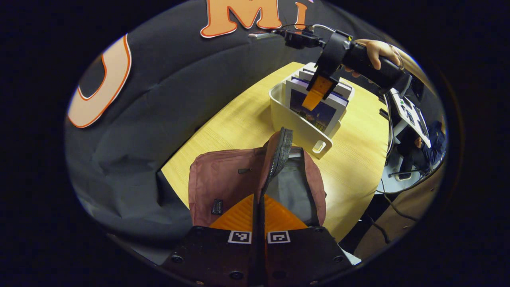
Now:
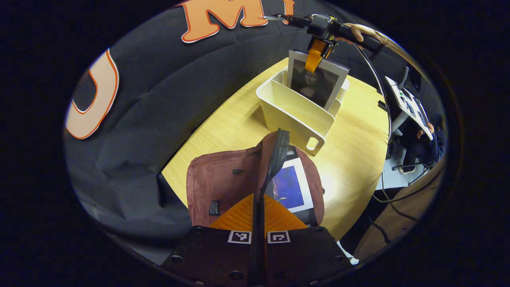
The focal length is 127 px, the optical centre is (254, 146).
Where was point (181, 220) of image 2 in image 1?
[180, 219]
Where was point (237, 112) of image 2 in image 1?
[243, 112]
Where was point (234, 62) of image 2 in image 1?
[245, 62]
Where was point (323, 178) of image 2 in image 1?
[325, 181]
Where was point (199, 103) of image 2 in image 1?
[207, 100]
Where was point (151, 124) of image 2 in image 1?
[156, 118]
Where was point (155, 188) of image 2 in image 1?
[154, 186]
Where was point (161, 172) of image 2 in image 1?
[161, 169]
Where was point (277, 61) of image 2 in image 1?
[283, 65]
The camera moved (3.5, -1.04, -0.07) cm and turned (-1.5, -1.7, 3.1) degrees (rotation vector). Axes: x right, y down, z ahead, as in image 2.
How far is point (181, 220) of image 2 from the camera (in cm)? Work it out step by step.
In image 1: (180, 219)
Lens distortion: too large to triangulate
Depth ≈ 38.4 cm
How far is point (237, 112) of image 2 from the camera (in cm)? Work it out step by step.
In image 1: (243, 112)
Lens distortion: too large to triangulate
Depth ≈ 55.8 cm
